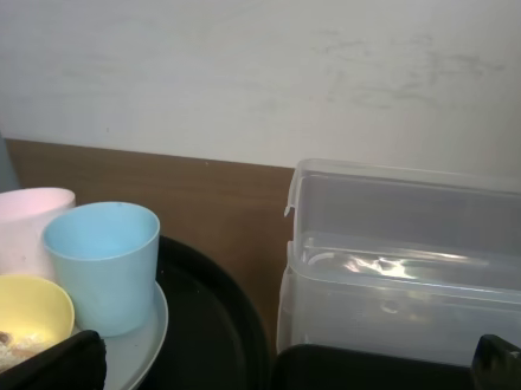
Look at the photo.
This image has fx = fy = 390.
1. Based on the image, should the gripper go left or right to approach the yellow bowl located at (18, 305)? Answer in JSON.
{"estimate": "left"}
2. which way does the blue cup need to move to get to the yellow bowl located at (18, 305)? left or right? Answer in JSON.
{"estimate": "left"}
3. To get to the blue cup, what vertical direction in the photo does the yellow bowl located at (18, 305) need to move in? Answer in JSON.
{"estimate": "up"}
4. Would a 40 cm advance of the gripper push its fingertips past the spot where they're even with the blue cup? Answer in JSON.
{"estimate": true}
